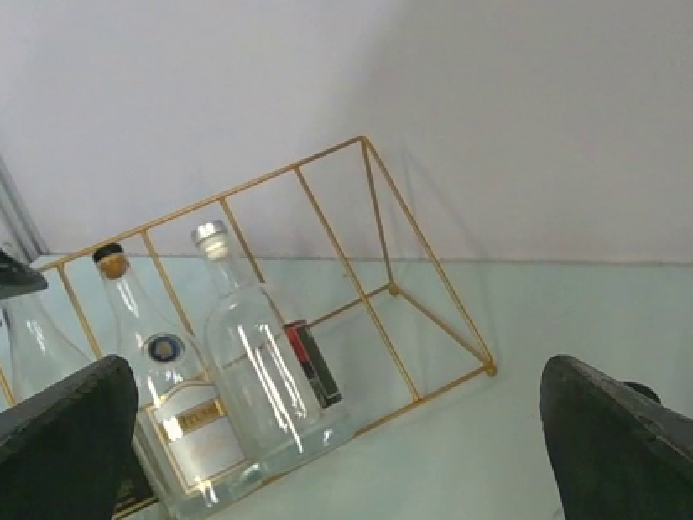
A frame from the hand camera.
Is the point at column 182, row 26 farther from the camera than the point at column 170, row 415?
Answer:
yes
Is the point at column 202, row 130 farther from the camera than the point at column 641, row 416?
Answer:
yes
Is the point at column 173, row 366 farther from the camera than the point at column 108, row 32?
Answer:
no
The point at column 108, row 32 is how far from the point at column 170, row 415, in cm? Just the number.
Answer:
55.7
Give me the direct distance from the point at column 641, row 416 to the point at column 173, row 366. Answer in cm. Just the number.
Answer:
54.4
